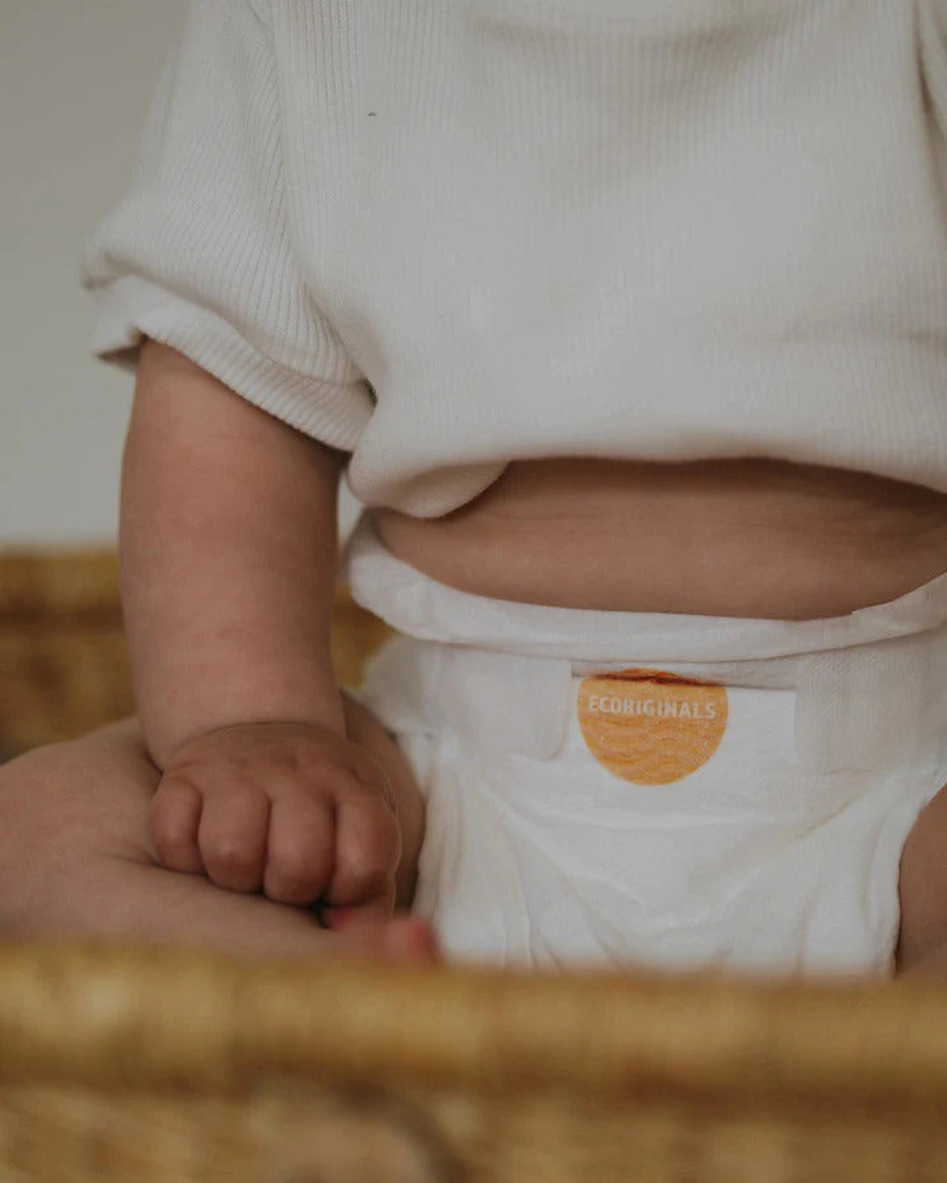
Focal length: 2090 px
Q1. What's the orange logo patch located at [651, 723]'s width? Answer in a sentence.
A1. Edge to edge, the orange logo patch located at [651, 723] spans 1.6 inches.

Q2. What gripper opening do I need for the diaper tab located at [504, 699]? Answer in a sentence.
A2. The width of the diaper tab located at [504, 699] is 1.1 inches.

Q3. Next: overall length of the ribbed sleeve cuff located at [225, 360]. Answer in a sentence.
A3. The physical length of the ribbed sleeve cuff located at [225, 360] comes to roughly 3.6 inches.

